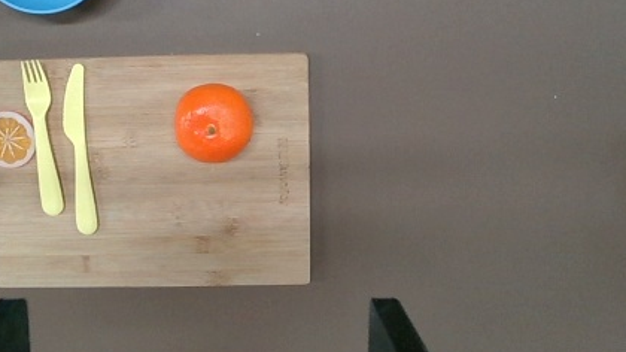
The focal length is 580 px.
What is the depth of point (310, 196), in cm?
60.0
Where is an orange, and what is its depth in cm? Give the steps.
Pixel: (213, 115)
Edges: (175, 123), (252, 123)
Apparent size = 252 − 175 = 77 px
Real size ≈ 7.2 cm
Distance = focal length × real size / apparent size = 580 × 7.2 / 77 = 54.2 cm
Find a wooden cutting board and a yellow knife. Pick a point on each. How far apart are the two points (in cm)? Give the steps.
Wooden cutting board: at (184, 221), depth ≈ 59.4 cm
Yellow knife: at (75, 117), depth ≈ 58.1 cm
Difference across the image ≈ 15.3 cm
Depth difference = 59.4 − 58.1 = 1.3 cm
Distance = √(difference across the image² + depth difference²) = √(15.3² + 1.3²) = 15.4 cm
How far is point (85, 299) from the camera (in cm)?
61.8
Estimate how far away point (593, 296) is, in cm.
60.6
